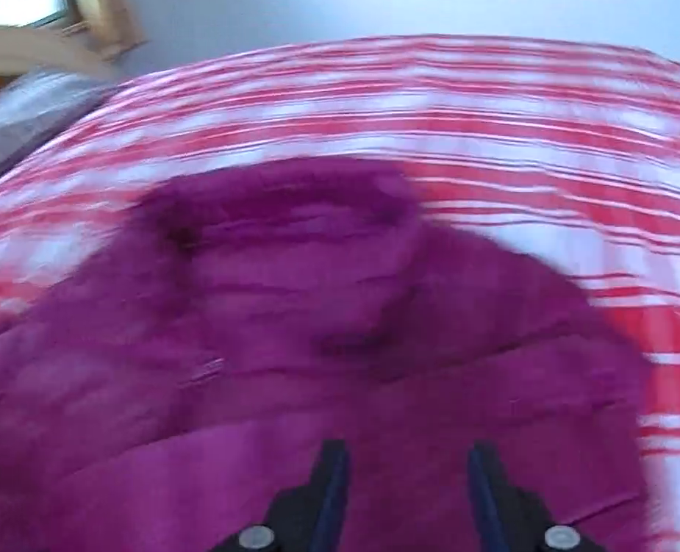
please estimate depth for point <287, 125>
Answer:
About 57.1 cm.
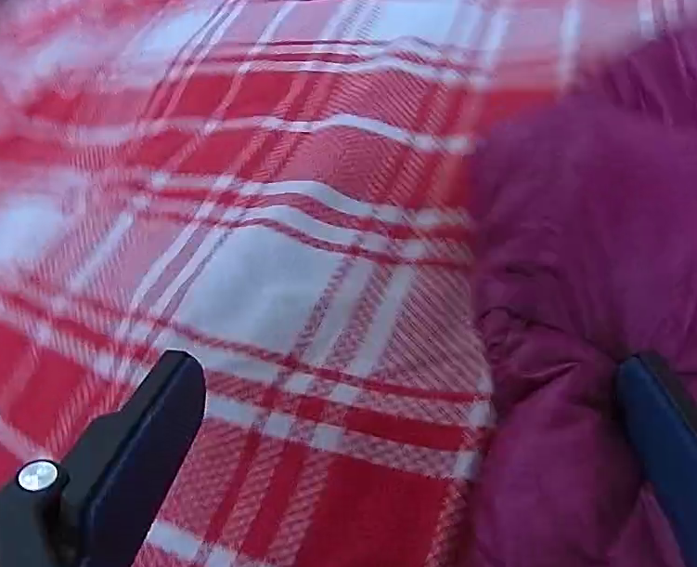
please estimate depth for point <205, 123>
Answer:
About 26.1 cm.
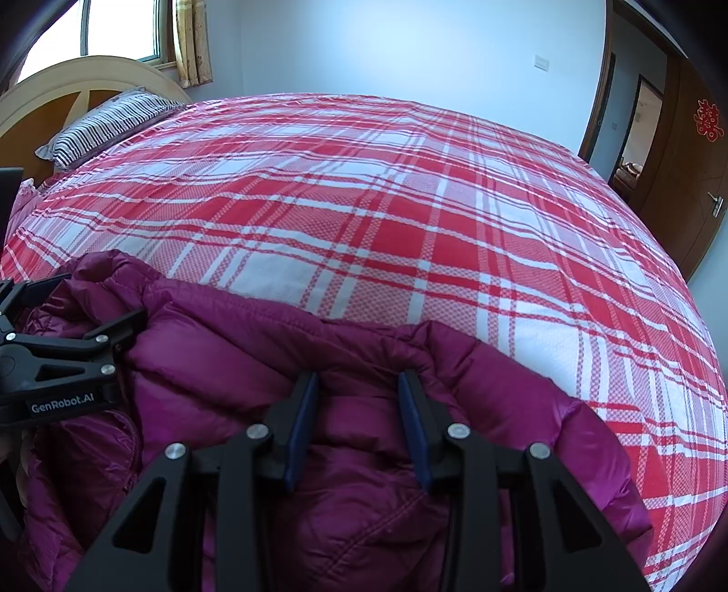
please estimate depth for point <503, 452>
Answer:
About 7.0 cm.
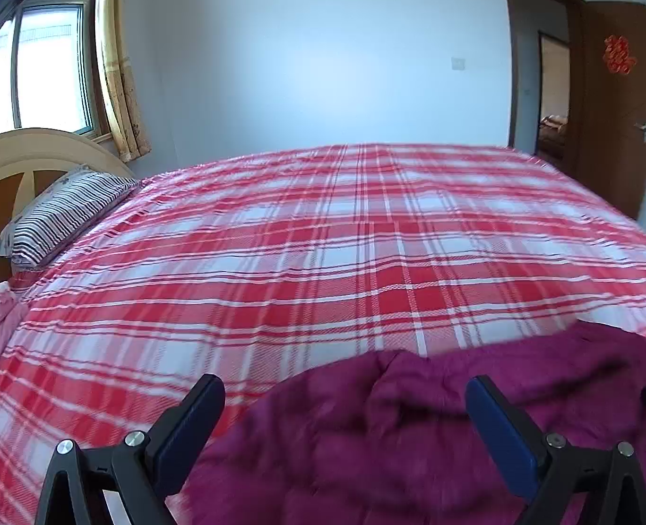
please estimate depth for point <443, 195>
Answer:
About 53.0 cm.
